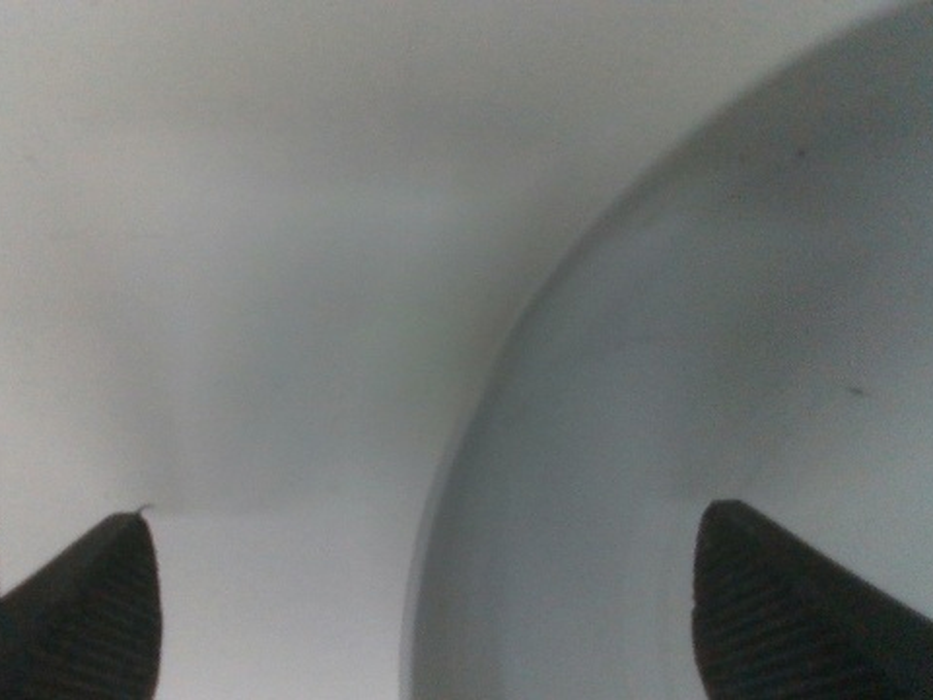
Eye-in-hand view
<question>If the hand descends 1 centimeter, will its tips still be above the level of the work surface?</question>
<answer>Yes</answer>
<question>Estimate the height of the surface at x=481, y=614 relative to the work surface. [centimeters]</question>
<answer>Its height is 0.0 centimeters.</answer>
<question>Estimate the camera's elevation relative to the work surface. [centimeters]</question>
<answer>It's 13.0 centimeters up.</answer>
